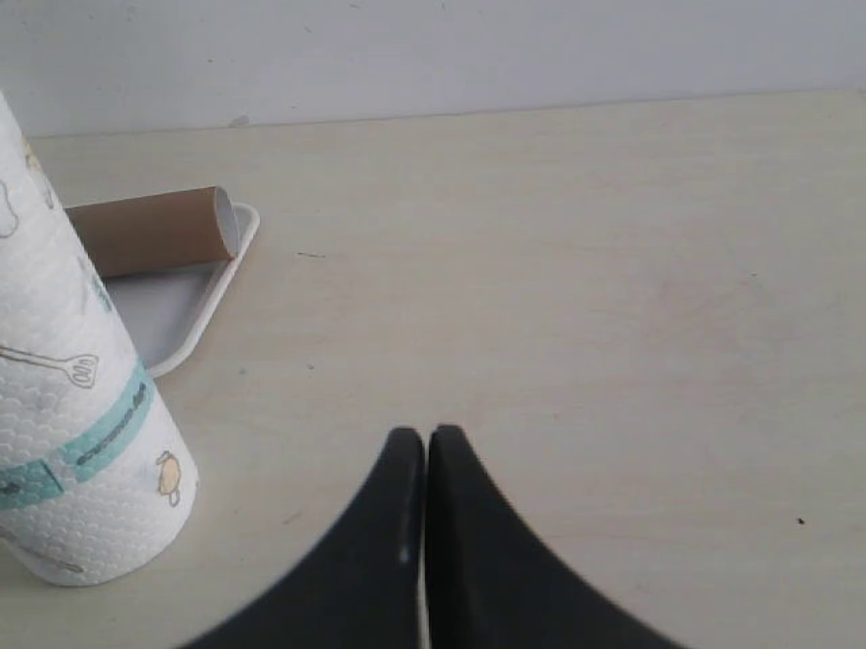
For alignment with the roll at (98, 467), would you move the gripper left or right?
Answer:
Left
depth from camera for the roll at (98, 467)
Answer:
254 mm
